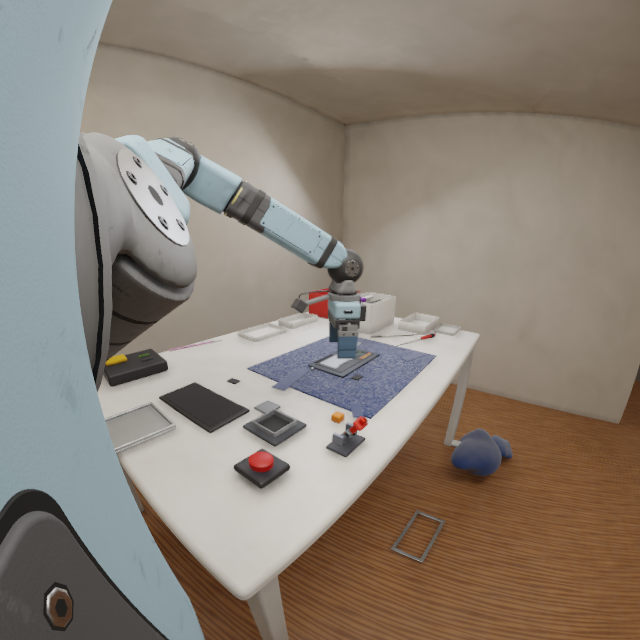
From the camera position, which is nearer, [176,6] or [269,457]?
[269,457]

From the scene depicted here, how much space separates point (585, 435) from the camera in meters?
1.644

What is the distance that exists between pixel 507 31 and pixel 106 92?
2.100 metres

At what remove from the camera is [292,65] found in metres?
1.562

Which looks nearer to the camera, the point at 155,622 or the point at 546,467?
the point at 155,622

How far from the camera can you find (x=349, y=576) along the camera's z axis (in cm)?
94.2

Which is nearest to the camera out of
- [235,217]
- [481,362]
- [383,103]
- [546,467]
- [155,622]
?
[155,622]

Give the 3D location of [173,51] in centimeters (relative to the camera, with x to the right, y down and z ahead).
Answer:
(-85.9, -157.5, 121.6)

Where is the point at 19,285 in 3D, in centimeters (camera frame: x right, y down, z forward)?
(-4.0, -0.5, 2.8)

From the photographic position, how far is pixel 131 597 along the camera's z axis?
0.129ft

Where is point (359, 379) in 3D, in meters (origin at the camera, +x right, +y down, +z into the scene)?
(0.135, 0.204, 1.056)

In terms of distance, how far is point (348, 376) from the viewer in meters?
1.084

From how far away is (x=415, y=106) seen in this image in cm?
210.3

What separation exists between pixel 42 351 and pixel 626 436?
2.999 m

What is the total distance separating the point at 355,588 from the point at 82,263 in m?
1.340

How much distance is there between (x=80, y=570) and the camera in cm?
2.6

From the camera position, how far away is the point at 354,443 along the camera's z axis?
70.4cm

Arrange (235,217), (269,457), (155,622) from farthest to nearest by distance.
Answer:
(269,457) > (235,217) > (155,622)

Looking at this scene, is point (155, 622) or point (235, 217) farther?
point (235, 217)

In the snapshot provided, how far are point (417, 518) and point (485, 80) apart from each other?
2.616 metres

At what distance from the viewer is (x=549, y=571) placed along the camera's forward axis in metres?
0.769

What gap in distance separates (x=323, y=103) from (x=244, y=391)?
240.8cm

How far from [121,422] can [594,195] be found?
2999mm
